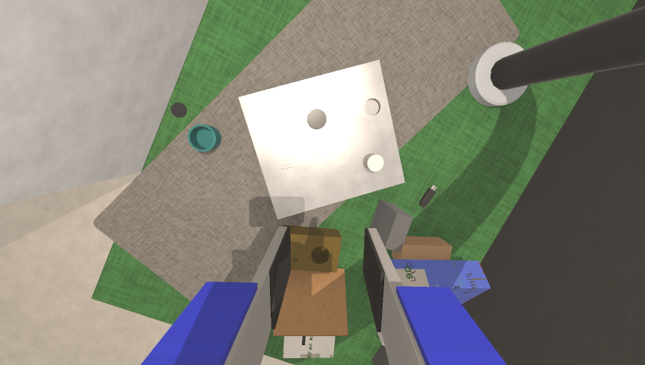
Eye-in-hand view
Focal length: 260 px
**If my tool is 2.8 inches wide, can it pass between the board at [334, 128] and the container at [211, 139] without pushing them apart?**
no

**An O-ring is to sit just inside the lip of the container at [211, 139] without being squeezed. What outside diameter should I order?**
1.2 inches

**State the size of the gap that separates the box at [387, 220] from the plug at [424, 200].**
1.8 inches

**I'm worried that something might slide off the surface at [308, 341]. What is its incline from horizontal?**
0 deg

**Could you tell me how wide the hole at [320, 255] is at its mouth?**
1.1 inches

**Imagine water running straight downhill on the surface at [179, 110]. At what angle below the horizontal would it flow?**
0 deg

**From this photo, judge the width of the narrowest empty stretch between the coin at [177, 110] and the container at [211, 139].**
1.0 inches

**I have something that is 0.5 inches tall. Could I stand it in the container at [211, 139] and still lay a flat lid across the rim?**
yes

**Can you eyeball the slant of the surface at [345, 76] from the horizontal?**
0 deg

